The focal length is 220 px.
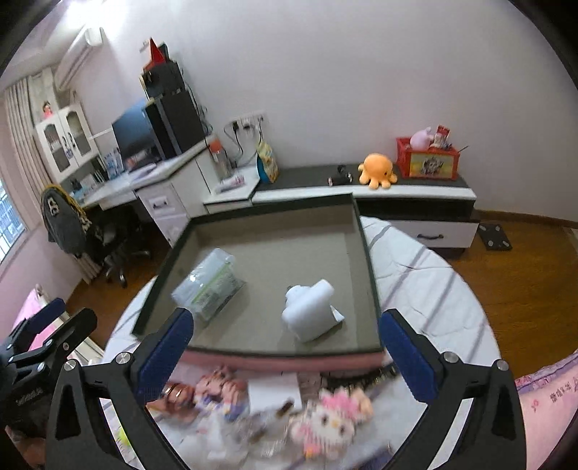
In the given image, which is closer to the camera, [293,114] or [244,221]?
[244,221]

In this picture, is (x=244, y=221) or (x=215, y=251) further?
(x=244, y=221)

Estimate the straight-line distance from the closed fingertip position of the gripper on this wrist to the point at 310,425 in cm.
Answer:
9.1

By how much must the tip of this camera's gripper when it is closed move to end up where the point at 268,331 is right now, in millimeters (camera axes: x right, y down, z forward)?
(-20, 60, 116)

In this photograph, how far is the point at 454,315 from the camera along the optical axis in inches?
7.62

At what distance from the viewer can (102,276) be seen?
172.2 centimetres

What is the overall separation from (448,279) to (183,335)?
0.294 m

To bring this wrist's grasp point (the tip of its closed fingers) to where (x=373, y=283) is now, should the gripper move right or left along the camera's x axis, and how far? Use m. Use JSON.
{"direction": "right", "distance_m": 0.086}

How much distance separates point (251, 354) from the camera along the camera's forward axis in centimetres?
17.9

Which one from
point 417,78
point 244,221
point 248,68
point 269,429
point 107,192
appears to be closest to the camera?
point 269,429

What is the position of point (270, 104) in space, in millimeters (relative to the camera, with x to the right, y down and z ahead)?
(-83, -823, 1088)

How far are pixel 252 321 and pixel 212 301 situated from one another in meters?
0.055

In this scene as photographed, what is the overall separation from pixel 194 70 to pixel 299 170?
0.959 metres

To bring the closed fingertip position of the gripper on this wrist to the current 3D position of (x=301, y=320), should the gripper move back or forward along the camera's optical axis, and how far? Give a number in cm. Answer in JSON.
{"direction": "forward", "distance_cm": 7.0}

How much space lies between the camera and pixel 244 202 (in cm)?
114.6

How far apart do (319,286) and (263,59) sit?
1275mm

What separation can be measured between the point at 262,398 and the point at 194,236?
0.964 feet

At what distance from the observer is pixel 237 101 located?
1101mm

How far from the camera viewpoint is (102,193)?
1262 mm

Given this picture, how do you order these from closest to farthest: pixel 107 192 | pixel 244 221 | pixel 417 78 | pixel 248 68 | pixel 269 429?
pixel 269 429 → pixel 244 221 → pixel 417 78 → pixel 248 68 → pixel 107 192

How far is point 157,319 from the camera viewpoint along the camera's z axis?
25.9 cm

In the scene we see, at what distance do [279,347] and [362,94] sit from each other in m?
1.237

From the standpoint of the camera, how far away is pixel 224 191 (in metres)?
1.235

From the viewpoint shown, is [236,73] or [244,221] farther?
[236,73]

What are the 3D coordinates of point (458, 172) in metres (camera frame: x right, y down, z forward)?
(1.103, -0.477, 1.032)

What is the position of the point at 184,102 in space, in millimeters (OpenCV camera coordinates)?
(-585, -849, 1002)

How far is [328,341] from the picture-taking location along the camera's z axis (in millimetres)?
220
